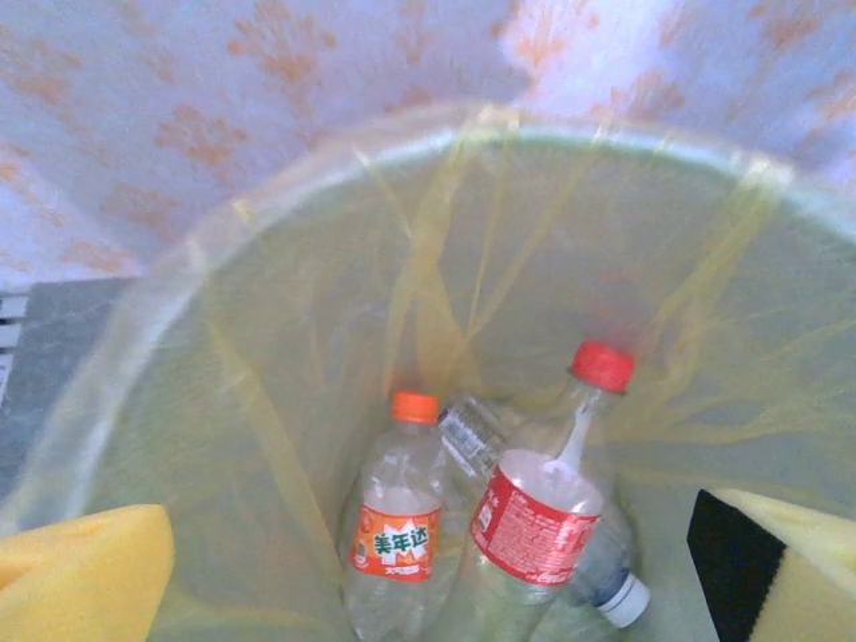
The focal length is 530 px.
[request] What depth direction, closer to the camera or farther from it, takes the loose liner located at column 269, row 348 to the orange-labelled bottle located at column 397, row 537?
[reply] farther
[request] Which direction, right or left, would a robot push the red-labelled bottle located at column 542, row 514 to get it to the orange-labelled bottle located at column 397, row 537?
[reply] left
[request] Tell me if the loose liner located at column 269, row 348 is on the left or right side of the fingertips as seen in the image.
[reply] left
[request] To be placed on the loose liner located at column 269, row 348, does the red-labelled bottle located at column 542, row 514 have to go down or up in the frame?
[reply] up
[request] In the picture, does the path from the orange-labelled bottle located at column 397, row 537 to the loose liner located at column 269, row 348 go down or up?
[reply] up
